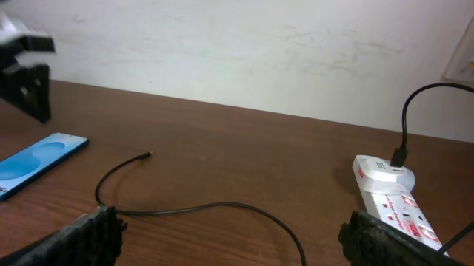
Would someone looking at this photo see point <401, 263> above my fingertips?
No.

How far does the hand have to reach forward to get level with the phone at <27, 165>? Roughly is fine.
23 cm.

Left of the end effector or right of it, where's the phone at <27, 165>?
Left.

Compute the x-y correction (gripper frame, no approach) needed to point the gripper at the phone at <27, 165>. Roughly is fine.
Left 31 cm, down 12 cm.

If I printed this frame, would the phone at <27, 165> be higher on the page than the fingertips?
Yes.

